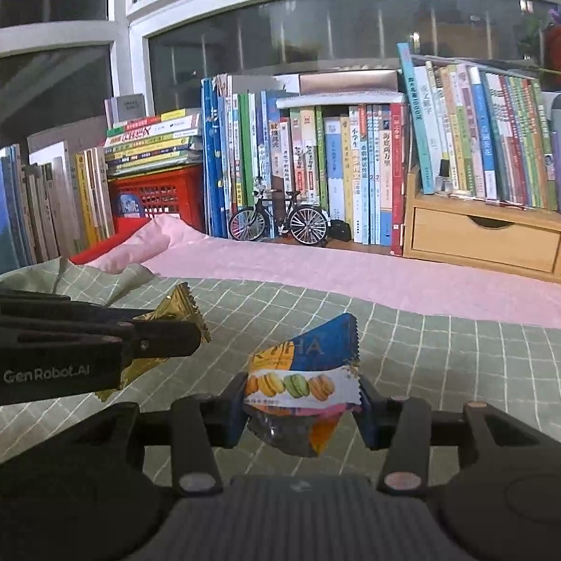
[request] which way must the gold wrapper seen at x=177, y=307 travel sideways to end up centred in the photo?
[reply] right
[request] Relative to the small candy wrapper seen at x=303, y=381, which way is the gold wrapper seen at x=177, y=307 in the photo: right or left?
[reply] left
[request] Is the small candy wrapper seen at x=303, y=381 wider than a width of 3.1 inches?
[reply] no
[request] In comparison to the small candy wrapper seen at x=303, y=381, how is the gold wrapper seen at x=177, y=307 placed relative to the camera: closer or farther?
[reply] farther
